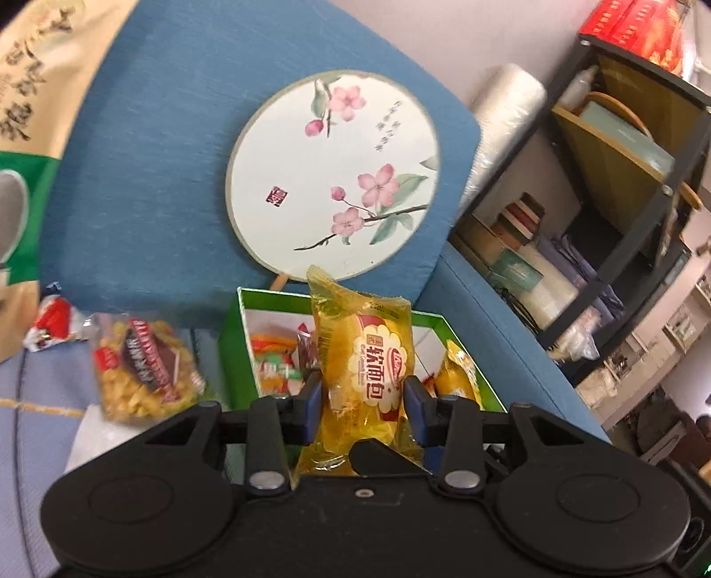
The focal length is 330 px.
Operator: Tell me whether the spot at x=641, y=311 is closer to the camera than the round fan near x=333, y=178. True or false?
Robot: false
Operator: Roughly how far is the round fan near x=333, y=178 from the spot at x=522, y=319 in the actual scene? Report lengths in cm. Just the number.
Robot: 50.5
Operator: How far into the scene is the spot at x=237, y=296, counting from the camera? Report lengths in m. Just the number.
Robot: 0.251
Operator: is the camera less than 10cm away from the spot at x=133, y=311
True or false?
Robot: false
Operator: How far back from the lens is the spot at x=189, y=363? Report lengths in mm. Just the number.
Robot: 224
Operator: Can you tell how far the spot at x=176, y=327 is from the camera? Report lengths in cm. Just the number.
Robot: 26.5
